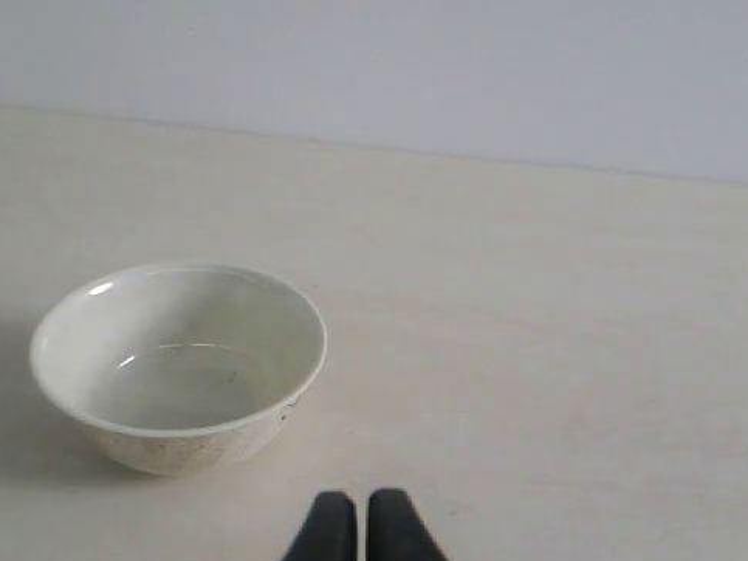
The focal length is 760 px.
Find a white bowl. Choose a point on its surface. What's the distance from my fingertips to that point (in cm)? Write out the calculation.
Where the fingertips would meet: at (364, 543), depth ≈ 12.0 cm
White bowl: at (180, 364), depth ≈ 39.9 cm
Ahead = object depth - fingertip depth = 39.9 - 12.0 = 27.9 cm
Right of the fingertips ≈ -9.8 cm
Down from the fingertips ≈ -1.9 cm
Total distance = √(ahead² + right² + down²) = √(27.9² + (-9.8)² + (-1.9)²) = 29.6 cm
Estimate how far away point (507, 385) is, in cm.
42.5
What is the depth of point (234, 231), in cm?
53.7
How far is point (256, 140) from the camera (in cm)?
67.1
